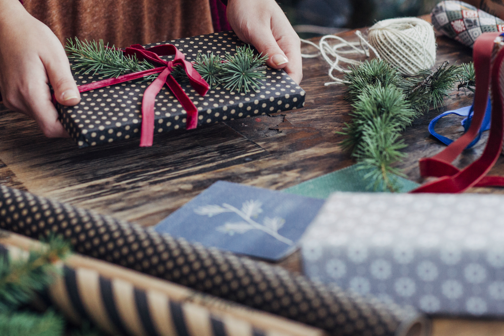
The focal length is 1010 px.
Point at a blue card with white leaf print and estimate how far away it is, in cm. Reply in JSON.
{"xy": [245, 219], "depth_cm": 88.5}
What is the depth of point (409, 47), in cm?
116.0
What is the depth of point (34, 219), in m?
0.826
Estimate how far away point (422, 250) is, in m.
0.746
